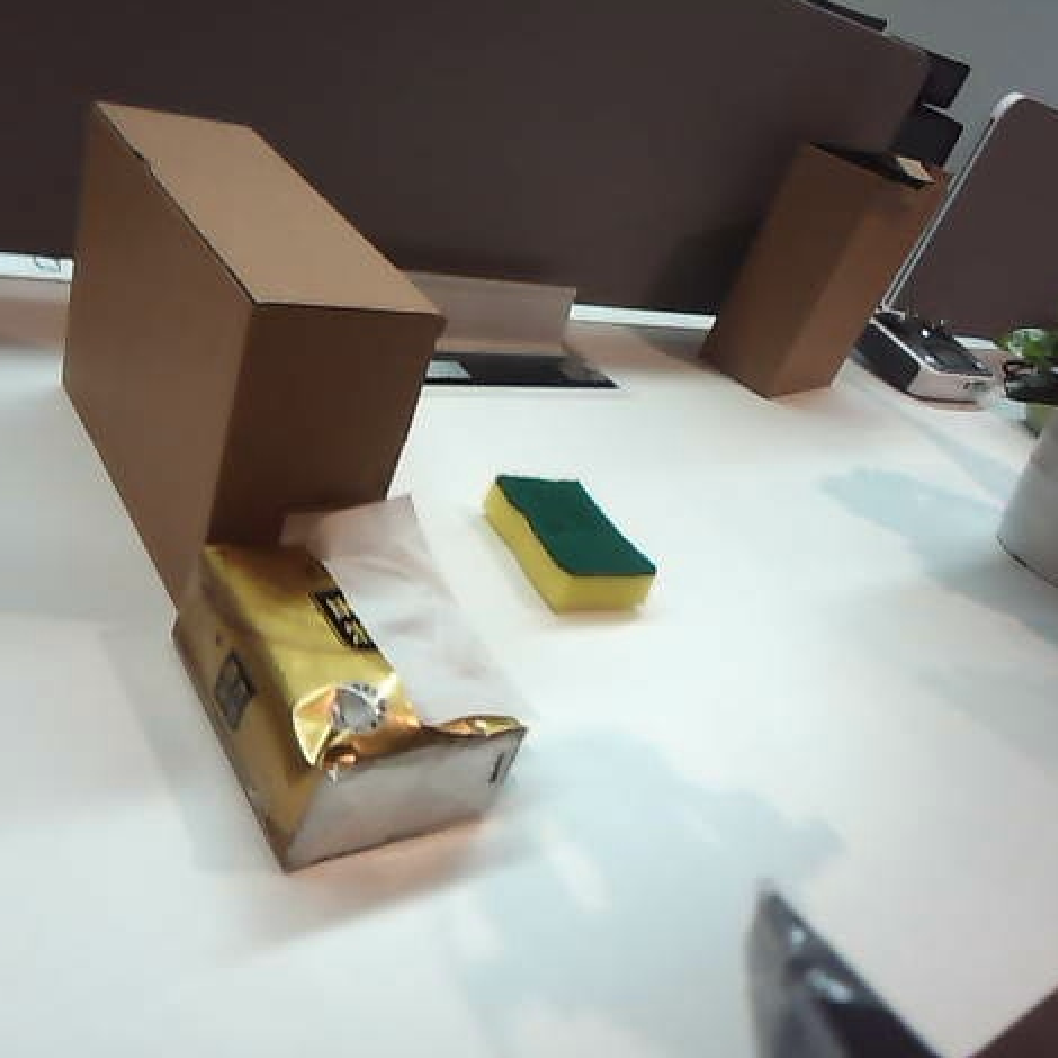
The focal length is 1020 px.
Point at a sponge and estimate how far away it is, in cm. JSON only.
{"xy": [584, 568], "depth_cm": 60.2}
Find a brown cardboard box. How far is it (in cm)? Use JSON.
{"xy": [248, 350], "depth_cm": 41.1}
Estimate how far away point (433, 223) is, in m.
0.890
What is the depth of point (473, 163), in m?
0.871
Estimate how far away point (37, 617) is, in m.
0.464
